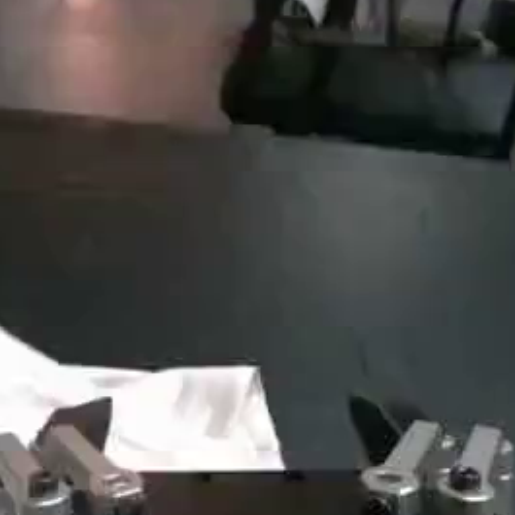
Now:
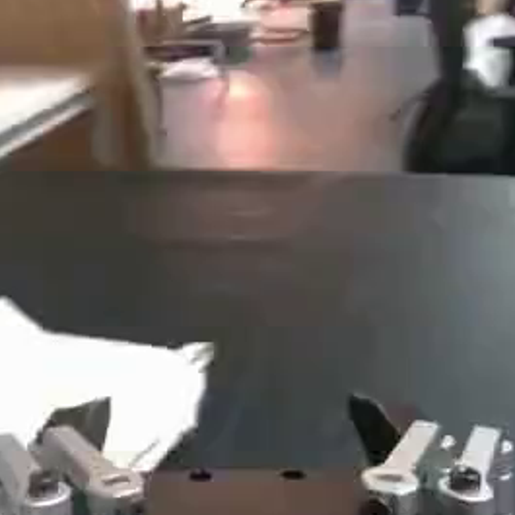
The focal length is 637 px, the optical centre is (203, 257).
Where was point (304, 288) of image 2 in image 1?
[33, 241]
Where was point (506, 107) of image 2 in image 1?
[314, 51]
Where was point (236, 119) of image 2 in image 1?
[71, 31]
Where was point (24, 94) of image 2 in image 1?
out of view
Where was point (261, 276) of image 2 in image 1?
out of view
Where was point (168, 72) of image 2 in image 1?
out of view
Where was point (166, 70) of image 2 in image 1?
out of view
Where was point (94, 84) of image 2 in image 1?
out of view
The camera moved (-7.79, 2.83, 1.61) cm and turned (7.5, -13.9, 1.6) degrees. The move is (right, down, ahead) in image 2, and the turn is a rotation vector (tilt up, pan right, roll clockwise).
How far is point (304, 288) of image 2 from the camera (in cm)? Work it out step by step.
In image 1: (33, 241)
Lens distortion: small
Corrected for the turn = (33, 241) rotated by (-7.5, 13.9, -1.6) degrees = (192, 327)
Shift in x = 192 − 304 = -112 px
Pixels from centre = 192 − 203 = -11 px
Depth = (focal length × move right − pixels from centre × move ahead) / shift = (637 × (-7.79) − (-11) × 1.61) / (-112) = (-4962.23 − (-17.71)) / (-112) = -4944.52 / (-112) = 44.1 cm
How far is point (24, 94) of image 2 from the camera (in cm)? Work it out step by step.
In image 1: out of view, so can't triangulate
Estimated depth ≈ 116.1 cm
